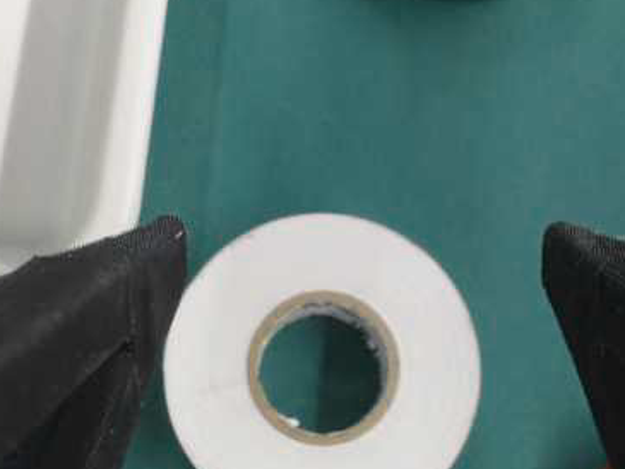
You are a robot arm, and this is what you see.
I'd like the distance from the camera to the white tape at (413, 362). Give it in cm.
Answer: Close to 26.2 centimetres.
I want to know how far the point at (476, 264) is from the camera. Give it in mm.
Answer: Approximately 289 millimetres.
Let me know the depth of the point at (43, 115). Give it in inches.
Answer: The depth is 11.3 inches.
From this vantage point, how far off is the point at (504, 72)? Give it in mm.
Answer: 303 millimetres, roughly.
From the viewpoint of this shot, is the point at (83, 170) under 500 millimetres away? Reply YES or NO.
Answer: YES
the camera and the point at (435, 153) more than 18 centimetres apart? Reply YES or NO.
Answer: YES
